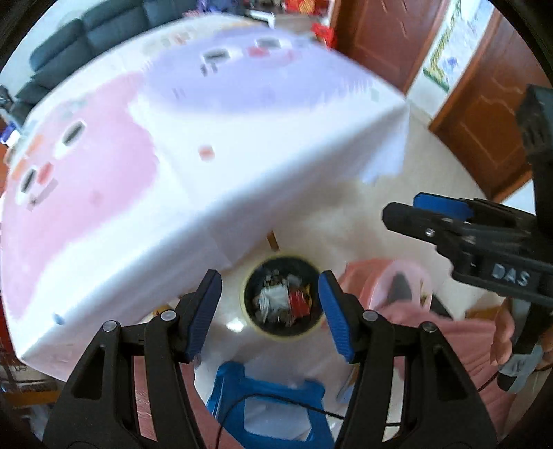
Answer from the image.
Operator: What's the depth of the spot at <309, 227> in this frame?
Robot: Depth: 0.940 metres.
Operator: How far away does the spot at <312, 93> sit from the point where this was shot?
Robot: I'd estimate 0.246 metres.
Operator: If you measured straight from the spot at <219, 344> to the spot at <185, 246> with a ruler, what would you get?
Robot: approx 0.710 metres
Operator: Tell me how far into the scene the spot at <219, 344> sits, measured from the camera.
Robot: Estimated at 0.699 metres.
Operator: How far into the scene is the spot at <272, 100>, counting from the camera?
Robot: Approximately 0.233 metres.
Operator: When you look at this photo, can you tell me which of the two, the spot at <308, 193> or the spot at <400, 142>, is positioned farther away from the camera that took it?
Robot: The spot at <400, 142>, by depth.
